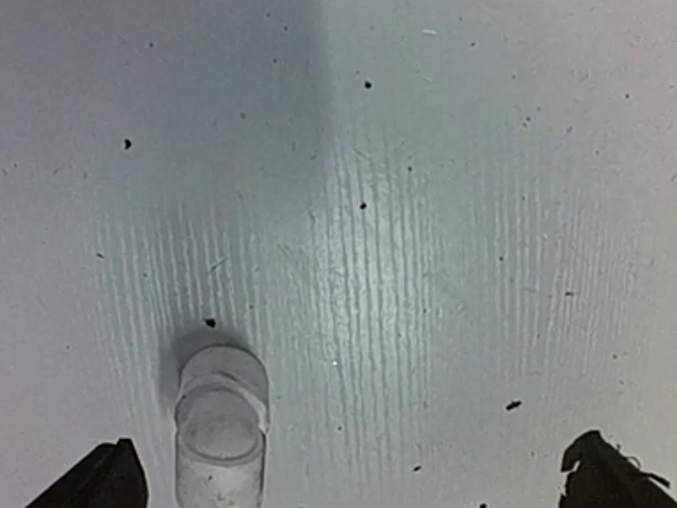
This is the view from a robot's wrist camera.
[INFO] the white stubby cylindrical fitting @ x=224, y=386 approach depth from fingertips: 0.09m
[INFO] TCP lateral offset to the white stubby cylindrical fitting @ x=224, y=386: 0.05m left
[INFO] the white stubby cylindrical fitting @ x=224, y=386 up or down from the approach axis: down
